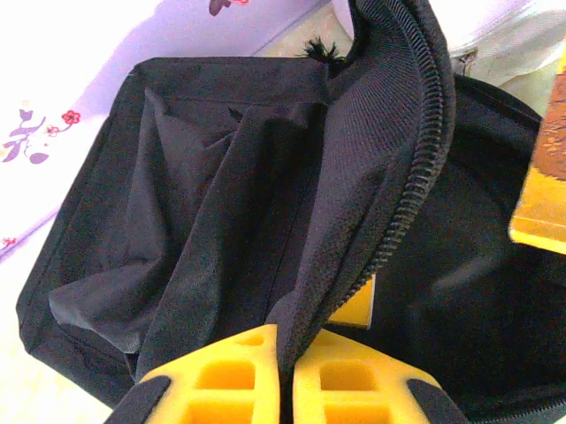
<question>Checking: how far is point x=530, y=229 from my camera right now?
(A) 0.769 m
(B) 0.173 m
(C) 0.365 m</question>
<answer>(B) 0.173 m</answer>
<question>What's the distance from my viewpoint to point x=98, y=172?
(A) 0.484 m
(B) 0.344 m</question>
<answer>(B) 0.344 m</answer>
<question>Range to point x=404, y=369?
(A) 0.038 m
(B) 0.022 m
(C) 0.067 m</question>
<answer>(C) 0.067 m</answer>
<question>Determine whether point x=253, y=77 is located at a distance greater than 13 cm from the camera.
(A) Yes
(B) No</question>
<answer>(A) Yes</answer>
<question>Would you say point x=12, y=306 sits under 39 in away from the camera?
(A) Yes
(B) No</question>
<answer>(A) Yes</answer>
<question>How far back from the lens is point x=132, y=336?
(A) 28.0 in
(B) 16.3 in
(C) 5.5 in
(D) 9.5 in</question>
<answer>(D) 9.5 in</answer>
